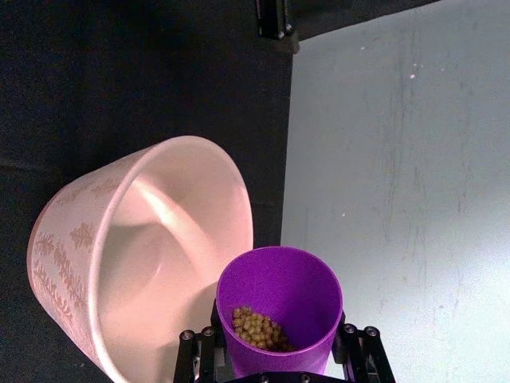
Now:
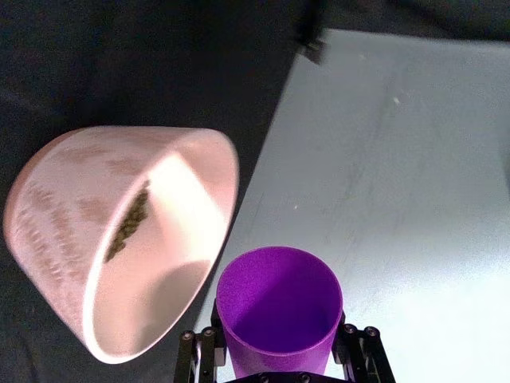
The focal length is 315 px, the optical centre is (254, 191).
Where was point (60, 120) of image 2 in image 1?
[58, 172]
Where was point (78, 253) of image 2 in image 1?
[76, 281]
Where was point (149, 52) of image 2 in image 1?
[130, 93]
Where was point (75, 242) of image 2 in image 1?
[72, 272]
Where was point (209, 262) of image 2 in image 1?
hidden
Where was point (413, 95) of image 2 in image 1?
[429, 64]
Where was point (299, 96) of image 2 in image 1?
[312, 106]
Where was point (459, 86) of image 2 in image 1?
[476, 37]
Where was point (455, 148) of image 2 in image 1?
[496, 100]
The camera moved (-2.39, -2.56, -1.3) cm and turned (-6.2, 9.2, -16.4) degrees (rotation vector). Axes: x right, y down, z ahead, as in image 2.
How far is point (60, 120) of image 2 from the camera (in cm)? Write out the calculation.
Same point in image 1: (58, 172)
Lens distortion: small
With the camera's turn undone = (58, 172) rotated by (6.2, -9.2, 16.4) degrees = (-5, 62)
Disparity in x = -5 - 60 = -65 px
Pixels from centre = -5 - 254 = -259 px
Depth = (focal length * move right - pixels from centre * move ahead) / disparity = (315 * (-2.39) - (-259) * (-1.3)) / (-65) = (-752.85 - 336.7) / (-65) = -1089.55 / (-65) = 16.8 cm
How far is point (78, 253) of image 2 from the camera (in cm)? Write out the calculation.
Same point in image 1: (76, 281)
Lens distortion: small
With the camera's turn undone = (76, 281) rotated by (6.2, -9.2, 16.4) degrees = (-10, 188)
Disparity in x = -10 - 78 = -88 px
Pixels from centre = -10 - 254 = -264 px
Depth = (focal length * move right - pixels from centre * move ahead) / disparity = (315 * (-2.39) - (-264) * (-1.3)) / (-88) = (-752.85 - 343.2) / (-88) = -1096.05 / (-88) = 12.5 cm
